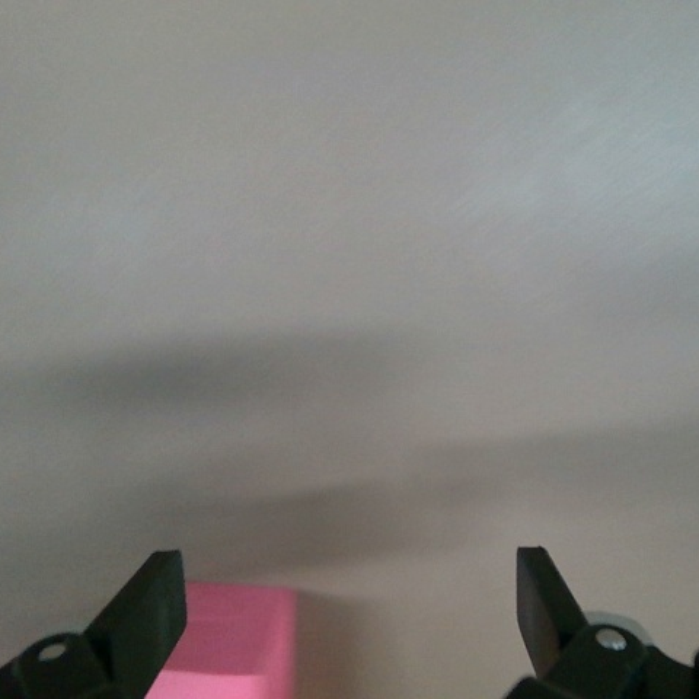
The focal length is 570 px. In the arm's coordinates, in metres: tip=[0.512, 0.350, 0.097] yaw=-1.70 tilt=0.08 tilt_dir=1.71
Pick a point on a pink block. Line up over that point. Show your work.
Pink block: pixel (235, 651)
Where the gripper would land: (380, 451)
Offset right in the image ~ -0.056 m
Offset up in the image ~ -0.069 m
Image right, in the arm's axes = (cos(yaw), sin(yaw)) = (cos(-1.70), sin(-1.70)) = (-0.129, -0.992)
Image up, in the arm's axes = (-sin(yaw), cos(yaw)) = (0.992, -0.129)
Move = offset right * image right + offset up * image up = -0.056 * (-0.129, -0.992) + (-0.069) * (0.992, -0.129) = (-0.061, 0.064) m
Goal = tip + move = (0.512, 0.350) + (-0.061, 0.064) = (0.451, 0.414) m
Length of the move = sqrt((-0.061)**2 + 0.064**2) = 0.088 m
Lined up to begin with (within 0.02 m)? 0.088 >= 0.02, so no
